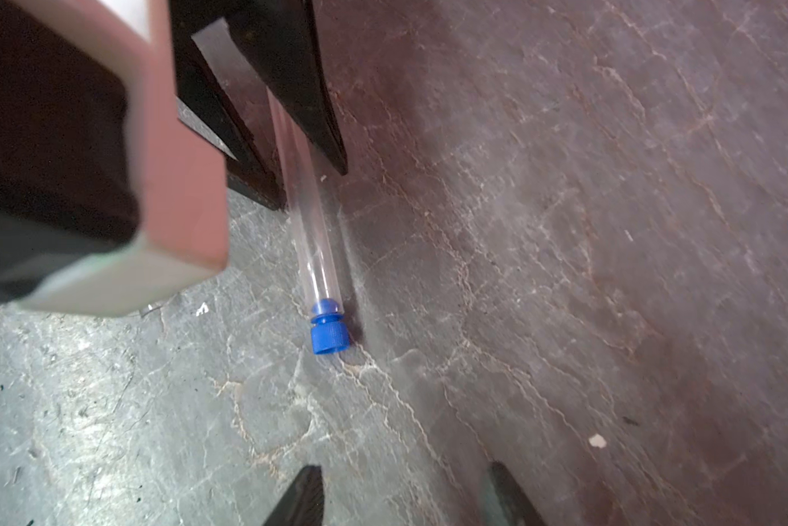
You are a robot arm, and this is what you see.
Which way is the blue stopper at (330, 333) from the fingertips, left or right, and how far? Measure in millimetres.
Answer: Left by 30 millimetres
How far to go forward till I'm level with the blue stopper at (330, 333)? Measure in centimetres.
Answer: 7.2 centimetres
